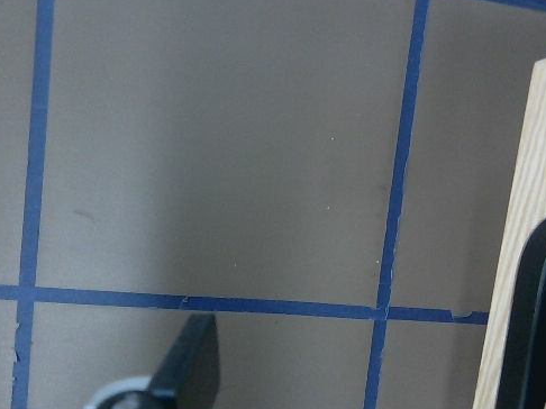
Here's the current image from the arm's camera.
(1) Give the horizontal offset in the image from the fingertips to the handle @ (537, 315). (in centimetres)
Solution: right by 3.9 centimetres
